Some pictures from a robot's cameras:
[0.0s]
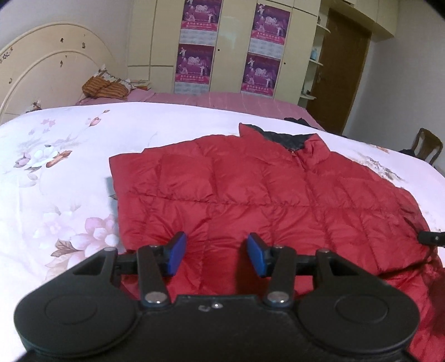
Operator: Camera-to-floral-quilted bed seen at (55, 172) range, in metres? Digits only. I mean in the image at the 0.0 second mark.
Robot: 0.232
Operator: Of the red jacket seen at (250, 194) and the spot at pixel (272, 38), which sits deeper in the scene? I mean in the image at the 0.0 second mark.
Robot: spot at pixel (272, 38)
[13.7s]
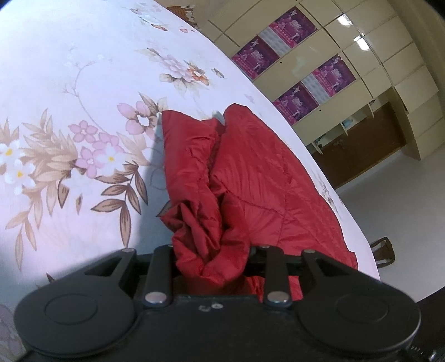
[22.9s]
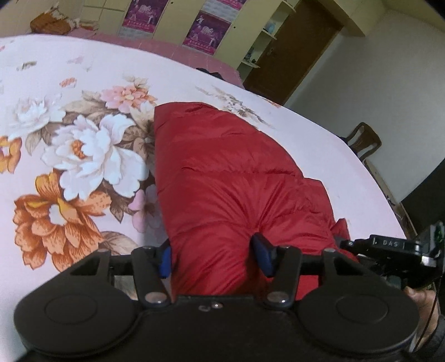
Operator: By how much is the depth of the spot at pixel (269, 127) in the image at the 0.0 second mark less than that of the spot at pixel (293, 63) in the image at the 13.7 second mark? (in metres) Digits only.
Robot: 1.548
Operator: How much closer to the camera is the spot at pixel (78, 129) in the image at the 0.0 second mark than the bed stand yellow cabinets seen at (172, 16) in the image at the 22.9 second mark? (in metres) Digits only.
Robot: 1.298
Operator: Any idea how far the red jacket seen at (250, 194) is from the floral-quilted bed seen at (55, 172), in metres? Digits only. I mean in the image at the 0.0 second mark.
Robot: 0.271
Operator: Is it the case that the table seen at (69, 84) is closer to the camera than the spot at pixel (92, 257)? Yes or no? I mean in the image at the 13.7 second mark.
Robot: no
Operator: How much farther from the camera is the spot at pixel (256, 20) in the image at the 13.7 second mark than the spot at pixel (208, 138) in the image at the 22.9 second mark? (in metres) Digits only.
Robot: 1.625
